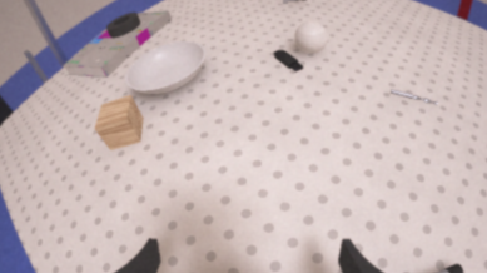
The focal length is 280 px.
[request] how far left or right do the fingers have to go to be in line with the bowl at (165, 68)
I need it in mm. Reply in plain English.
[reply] 116 mm to the left, approximately.
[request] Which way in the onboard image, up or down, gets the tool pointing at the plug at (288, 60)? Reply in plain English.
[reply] Move the hand up.
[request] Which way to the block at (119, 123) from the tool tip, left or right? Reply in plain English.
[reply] left
